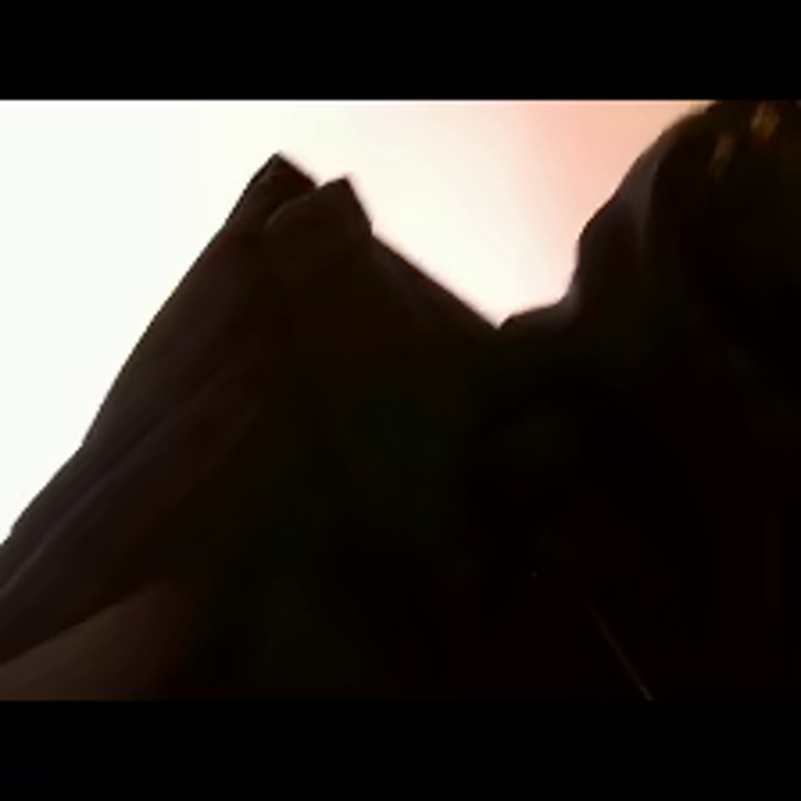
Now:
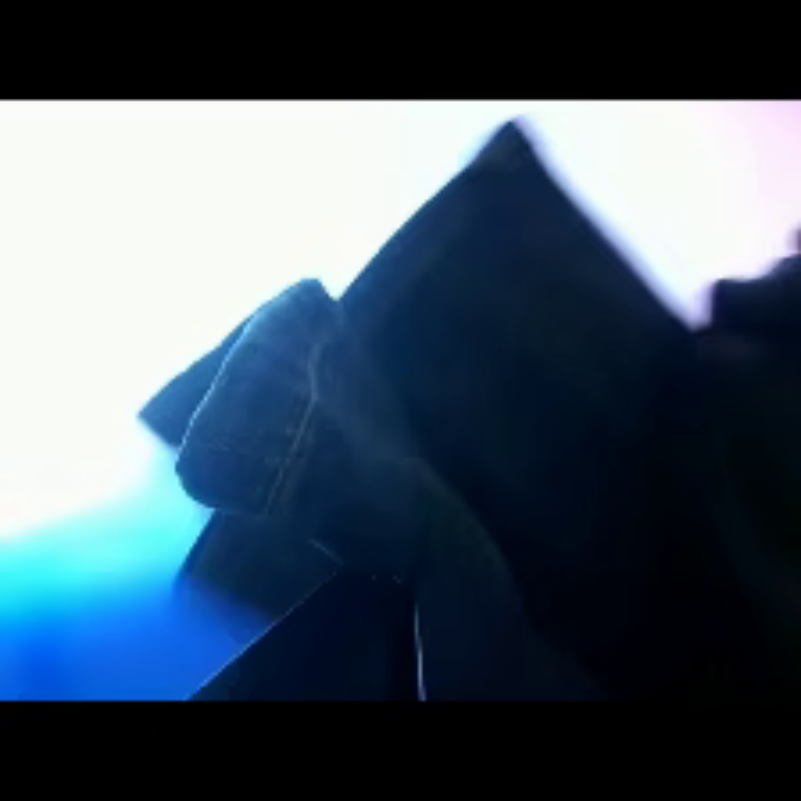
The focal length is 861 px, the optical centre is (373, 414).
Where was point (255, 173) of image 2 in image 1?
out of view
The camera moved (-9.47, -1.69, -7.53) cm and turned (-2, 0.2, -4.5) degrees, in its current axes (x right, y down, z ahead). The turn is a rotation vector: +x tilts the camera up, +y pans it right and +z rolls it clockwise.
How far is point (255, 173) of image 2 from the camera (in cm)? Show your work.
Match in image 1: out of view, so can't triangulate
Depth by eye ≈ 31.1 cm
